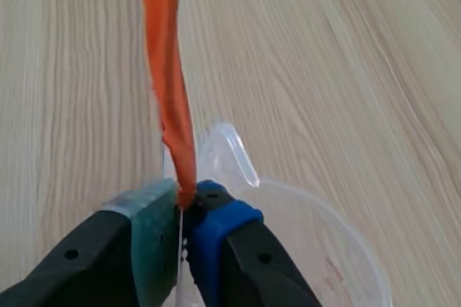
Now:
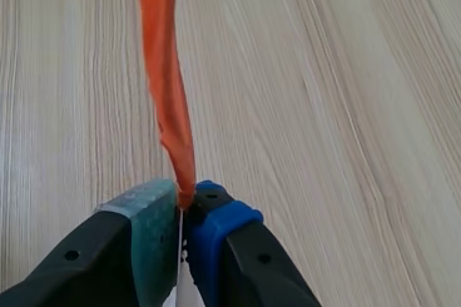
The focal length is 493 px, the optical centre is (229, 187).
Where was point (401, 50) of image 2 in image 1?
[439, 3]
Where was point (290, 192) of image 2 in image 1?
[323, 144]
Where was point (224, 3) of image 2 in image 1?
out of view
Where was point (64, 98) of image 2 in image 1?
[14, 11]
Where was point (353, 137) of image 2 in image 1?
[397, 87]
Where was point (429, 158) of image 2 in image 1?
out of view
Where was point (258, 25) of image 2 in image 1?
out of view
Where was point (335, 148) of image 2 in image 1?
[376, 98]
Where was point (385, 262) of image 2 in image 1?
[459, 238]
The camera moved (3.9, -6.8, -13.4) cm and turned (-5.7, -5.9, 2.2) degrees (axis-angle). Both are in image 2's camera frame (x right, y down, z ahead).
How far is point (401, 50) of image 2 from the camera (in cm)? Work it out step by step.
In image 1: (439, 3)
Lens distortion: small
Without the rotation = (439, 3) rotated by (5.7, 5.9, -2.2) degrees = (504, -77)
Disparity in y = -77 - 50 = -127 px
Pixels from centre = -77 - 187 = -264 px
Depth = (focal length · move down - pixels from centre · move ahead) / disparity = (493 · (-6.8) - (-264) · (-13.4)) / (-127) = (-3352.4 - 3537.6) / (-127) = -6890 / (-127) = 54.3 cm
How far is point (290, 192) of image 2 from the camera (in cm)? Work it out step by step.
In image 1: (323, 144)
Lens distortion: small
Without the rotation = (323, 144) rotated by (5.7, 5.9, -2.2) degrees = (376, 87)
Disparity in y = 87 - 192 = -105 px
Pixels from centre = 87 - 187 = -100 px
Depth = (focal length · move down - pixels from centre · move ahead) / disparity = (493 · (-6.8) - (-100) · (-13.4)) / (-105) = (-3352.4 - 1340) / (-105) = -4692.4 / (-105) = 44.7 cm
